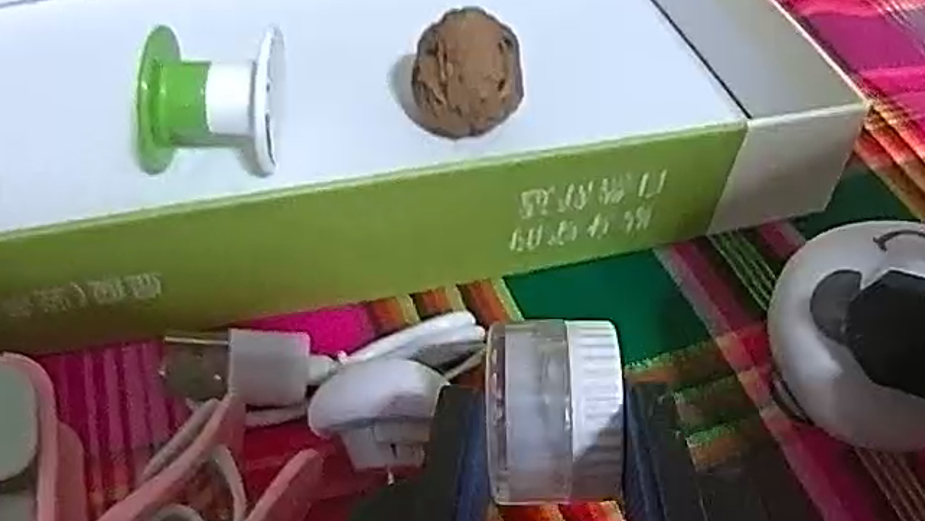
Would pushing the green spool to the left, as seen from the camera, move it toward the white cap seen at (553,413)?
no
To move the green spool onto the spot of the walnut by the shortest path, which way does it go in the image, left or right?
right
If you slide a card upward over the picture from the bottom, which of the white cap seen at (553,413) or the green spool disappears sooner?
the white cap
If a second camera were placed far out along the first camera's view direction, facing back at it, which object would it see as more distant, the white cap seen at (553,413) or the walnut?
the white cap
